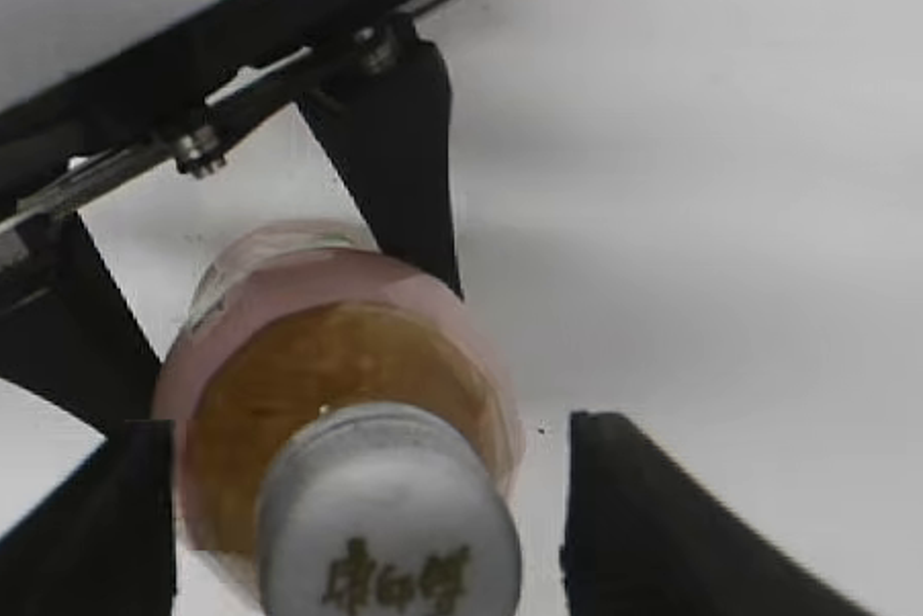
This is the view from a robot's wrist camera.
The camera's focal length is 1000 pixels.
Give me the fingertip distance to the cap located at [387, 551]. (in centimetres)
0.8 centimetres.
